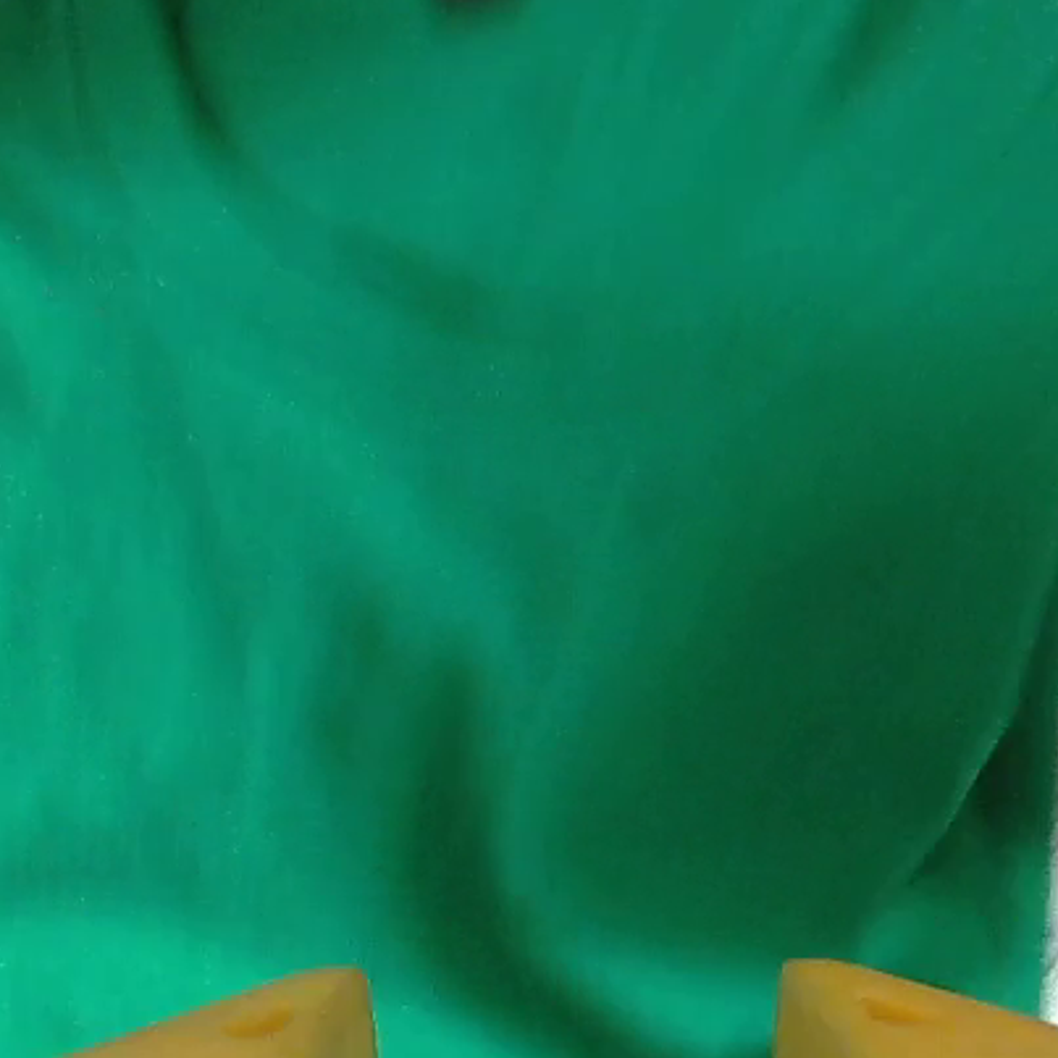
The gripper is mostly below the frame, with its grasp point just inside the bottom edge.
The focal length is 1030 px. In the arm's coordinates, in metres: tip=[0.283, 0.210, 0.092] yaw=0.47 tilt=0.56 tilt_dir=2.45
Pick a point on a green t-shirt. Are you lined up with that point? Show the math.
Green t-shirt: pixel (455, 463)
Where the gripper would land: (680, 881)
Gap right in the image: about -0.035 m
Gap up in the image: about 0.067 m
Image right, in the arm's axes = (cos(yaw), sin(yaw)) = (cos(0.47), sin(0.47)) = (0.892, 0.453)
Image up, in the arm's axes = (-sin(yaw), cos(yaw)) = (-0.453, 0.892)
Move = gap right * image right + gap up * image up = -0.035 * (0.892, 0.453) + 0.067 * (-0.453, 0.892) = (-0.062, 0.044) m
Goal = tip + move = (0.283, 0.210) + (-0.062, 0.044) = (0.221, 0.254) m
Distance to move = sqrt((-0.062)^2 + 0.044^2) = 0.076 m
Lined up (within 0.02 m)? 0.076 >= 0.02, so no
